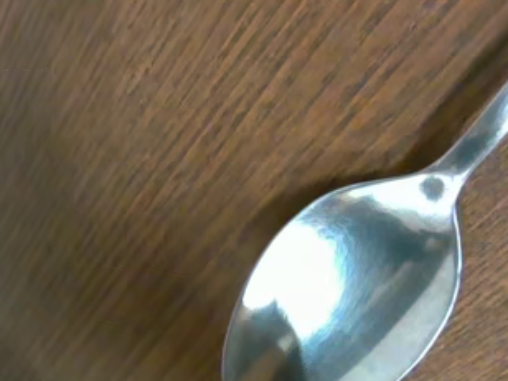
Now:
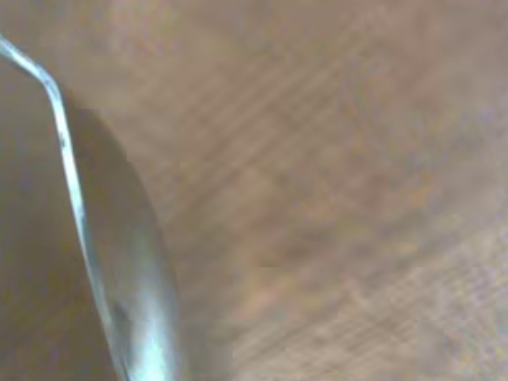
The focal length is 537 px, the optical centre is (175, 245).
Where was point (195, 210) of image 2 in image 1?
[204, 154]
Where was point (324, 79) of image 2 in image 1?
[283, 17]
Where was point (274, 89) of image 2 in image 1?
[245, 36]
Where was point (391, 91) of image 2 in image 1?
[340, 12]
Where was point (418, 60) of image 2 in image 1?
out of view
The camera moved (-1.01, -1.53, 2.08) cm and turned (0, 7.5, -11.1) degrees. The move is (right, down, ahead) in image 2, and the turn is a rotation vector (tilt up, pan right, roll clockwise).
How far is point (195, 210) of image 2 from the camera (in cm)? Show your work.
Same point in image 1: (204, 154)
Lens distortion: small
Without the rotation = (204, 154) rotated by (0, -7.5, 11.1) degrees = (151, 155)
Parallax in y = 155 - 210 = -55 px
Pixels from centre = 155 - 245 = -90 px
Depth = (focal length × move down - pixels from centre × move ahead) / parallax = (537 × (-1.53) - (-90) × 2.08) / (-55) = (-821.61 - (-187.2)) / (-55) = -634.41 / (-55) = 11.5 cm
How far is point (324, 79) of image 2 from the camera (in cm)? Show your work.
Same point in image 1: (283, 17)
Lens distortion: small
Without the rotation = (283, 17) rotated by (0, -7.5, 11.1) degrees = (252, 40)
Parallax in x = 252 - 324 = -72 px
Pixels from centre = 252 - 175 = 77 px
Depth = (focal length × move right - pixels from centre × move ahead) / parallax = (537 × (-1.01) - 77 × 2.08) / (-72) = (-542.37 - 160.16) / (-72) = -702.53 / (-72) = 9.8 cm
